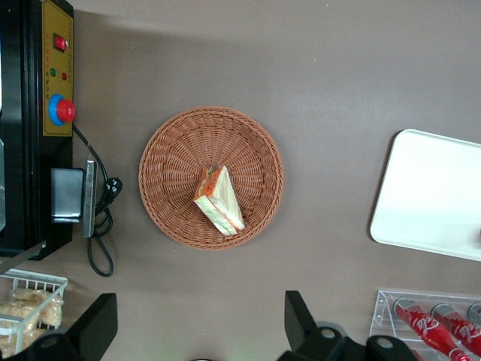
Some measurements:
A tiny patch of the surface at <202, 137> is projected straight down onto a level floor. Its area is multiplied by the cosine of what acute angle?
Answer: 10°.
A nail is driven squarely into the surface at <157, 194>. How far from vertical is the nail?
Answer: 46°.
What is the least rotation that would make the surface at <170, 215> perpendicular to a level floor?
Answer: 45°.
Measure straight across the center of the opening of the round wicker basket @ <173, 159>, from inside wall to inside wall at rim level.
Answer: 27.2 centimetres.
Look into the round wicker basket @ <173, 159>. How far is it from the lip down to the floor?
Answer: 4.2 centimetres.
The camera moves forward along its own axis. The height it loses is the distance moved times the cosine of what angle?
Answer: 8°.
